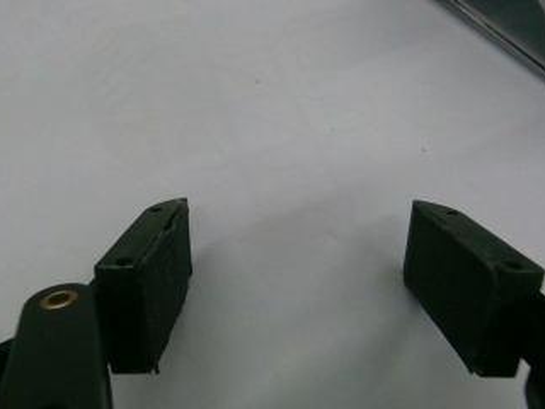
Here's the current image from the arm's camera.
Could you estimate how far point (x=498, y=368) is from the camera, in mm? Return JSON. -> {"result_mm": 68}
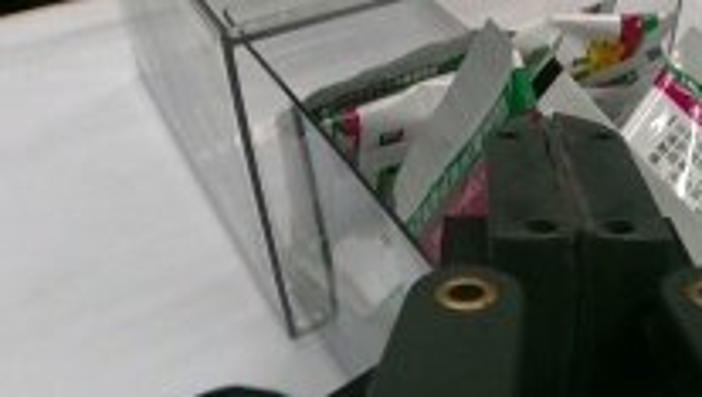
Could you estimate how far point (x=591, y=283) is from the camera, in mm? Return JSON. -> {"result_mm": 78}
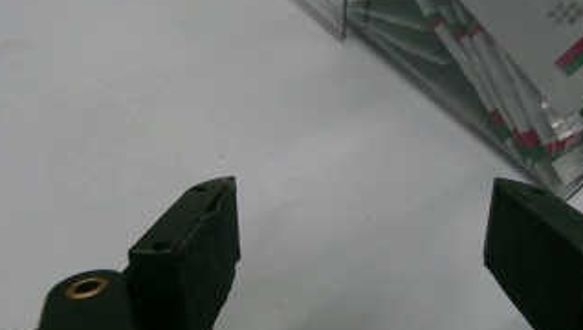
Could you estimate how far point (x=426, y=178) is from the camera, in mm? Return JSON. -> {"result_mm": 161}
